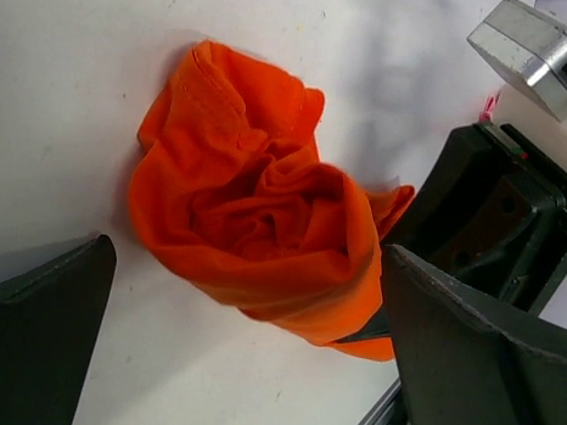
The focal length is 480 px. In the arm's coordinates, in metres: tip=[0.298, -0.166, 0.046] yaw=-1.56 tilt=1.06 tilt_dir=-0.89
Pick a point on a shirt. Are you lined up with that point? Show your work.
Shirt: pixel (254, 205)
Where the gripper would land if lowered straight down: (244, 252)
Gap right in the image ≈ 0.009 m
Gap up in the image ≈ 0.012 m
Image right, in the arm's axes = (cos(yaw), sin(yaw)) = (cos(-1.56), sin(-1.56)) = (0.011, -1.000)
Image up, in the arm's axes = (-sin(yaw), cos(yaw)) = (1.000, 0.011)
Move = gap right × image right + gap up × image up = 0.009 × (0.011, -1.000) + 0.012 × (1.000, 0.011) = (0.012, -0.009) m
New position = tip + move = (0.298, -0.166) + (0.012, -0.009) = (0.310, -0.175) m
Length of the move = √(0.012² + (-0.009)²) = 0.015 m
Lined up (within 0.02 m)? 0.015 < 0.02, so yes
